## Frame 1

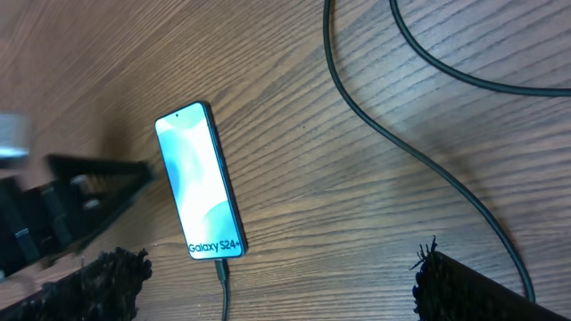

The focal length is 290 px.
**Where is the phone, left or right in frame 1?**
left

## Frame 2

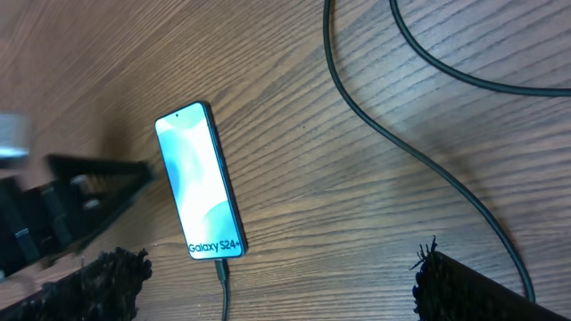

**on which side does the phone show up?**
left

